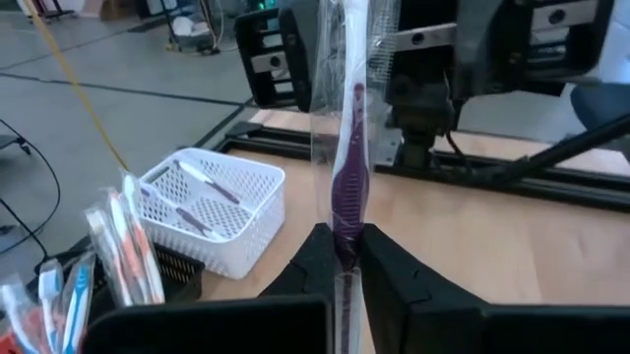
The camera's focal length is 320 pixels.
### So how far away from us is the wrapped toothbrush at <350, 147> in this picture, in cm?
9.0 centimeters

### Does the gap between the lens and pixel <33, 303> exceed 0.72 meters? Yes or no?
no

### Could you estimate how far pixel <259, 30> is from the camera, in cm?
18.4 centimeters

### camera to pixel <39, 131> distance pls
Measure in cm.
260.8 centimeters

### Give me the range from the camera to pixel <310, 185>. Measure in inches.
21.7 inches

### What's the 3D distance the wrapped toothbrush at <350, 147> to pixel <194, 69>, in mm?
4007 millimeters

